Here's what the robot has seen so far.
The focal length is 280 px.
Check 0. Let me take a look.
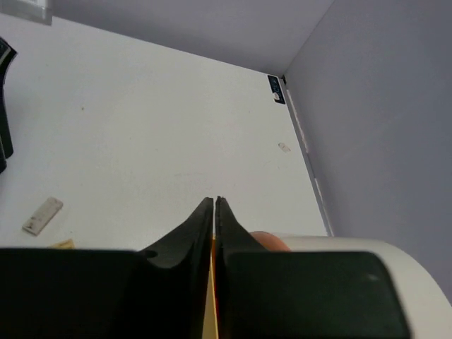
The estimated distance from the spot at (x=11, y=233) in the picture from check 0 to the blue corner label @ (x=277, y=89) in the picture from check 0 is 690mm.
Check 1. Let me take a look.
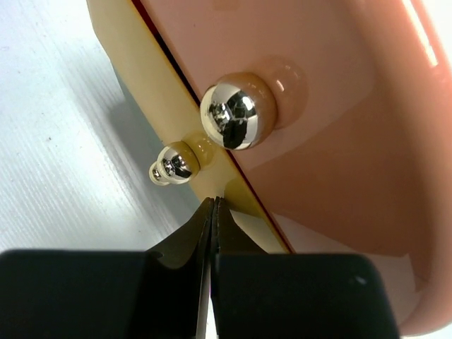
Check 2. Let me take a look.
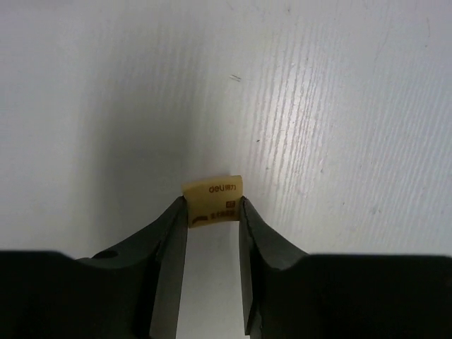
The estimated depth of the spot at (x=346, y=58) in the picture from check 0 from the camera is 650mm.
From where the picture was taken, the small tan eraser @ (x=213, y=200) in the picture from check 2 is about 141mm away.
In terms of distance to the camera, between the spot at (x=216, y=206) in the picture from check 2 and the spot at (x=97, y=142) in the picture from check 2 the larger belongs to the spot at (x=97, y=142) in the picture from check 2.
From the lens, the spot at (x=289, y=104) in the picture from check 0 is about 791mm away.
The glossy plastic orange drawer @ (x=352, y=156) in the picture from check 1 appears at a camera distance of 69mm.
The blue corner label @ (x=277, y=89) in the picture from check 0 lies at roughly 794mm from the camera.
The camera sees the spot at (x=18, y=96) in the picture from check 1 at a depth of 246mm.
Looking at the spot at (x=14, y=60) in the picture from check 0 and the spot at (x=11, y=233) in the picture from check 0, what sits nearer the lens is the spot at (x=11, y=233) in the picture from check 0.
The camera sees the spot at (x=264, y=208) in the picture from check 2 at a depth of 177mm.
